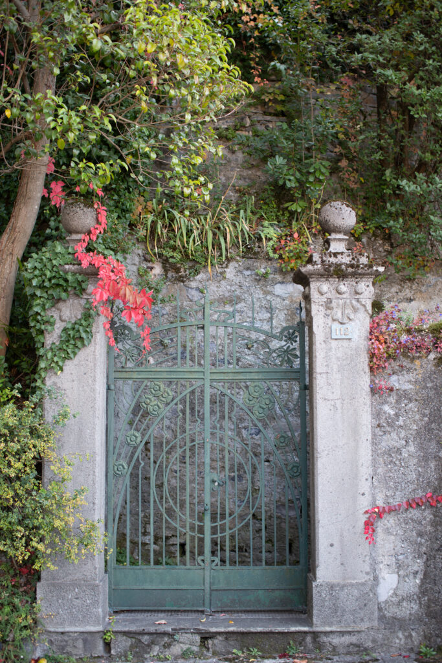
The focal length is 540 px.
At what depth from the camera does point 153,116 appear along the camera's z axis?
205 inches

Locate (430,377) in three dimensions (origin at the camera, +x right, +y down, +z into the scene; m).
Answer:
(1.63, 0.36, 4.22)

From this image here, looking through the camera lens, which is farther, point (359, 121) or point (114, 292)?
point (359, 121)

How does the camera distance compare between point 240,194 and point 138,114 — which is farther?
point 240,194

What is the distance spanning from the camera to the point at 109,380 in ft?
14.4

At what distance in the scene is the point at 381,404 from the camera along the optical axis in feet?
13.8

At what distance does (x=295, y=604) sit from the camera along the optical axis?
4.28 m

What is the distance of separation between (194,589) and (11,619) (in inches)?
52.8

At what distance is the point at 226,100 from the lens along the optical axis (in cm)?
560

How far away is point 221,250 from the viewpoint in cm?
632

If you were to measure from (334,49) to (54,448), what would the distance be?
18.0 feet

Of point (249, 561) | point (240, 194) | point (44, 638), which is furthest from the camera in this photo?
point (240, 194)

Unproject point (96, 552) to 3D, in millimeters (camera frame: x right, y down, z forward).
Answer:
(-905, 1602, 3943)

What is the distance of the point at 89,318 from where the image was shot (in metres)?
4.09

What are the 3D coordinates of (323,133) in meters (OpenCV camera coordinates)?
(1.23, -2.38, 6.55)

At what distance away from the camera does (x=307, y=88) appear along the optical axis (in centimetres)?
671

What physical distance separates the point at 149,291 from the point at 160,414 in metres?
1.93

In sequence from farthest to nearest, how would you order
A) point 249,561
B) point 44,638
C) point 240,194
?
point 240,194, point 249,561, point 44,638

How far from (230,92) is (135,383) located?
2950 millimetres

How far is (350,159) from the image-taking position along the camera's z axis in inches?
272

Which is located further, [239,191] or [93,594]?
[239,191]

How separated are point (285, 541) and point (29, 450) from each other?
239 cm

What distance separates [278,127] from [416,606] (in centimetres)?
545
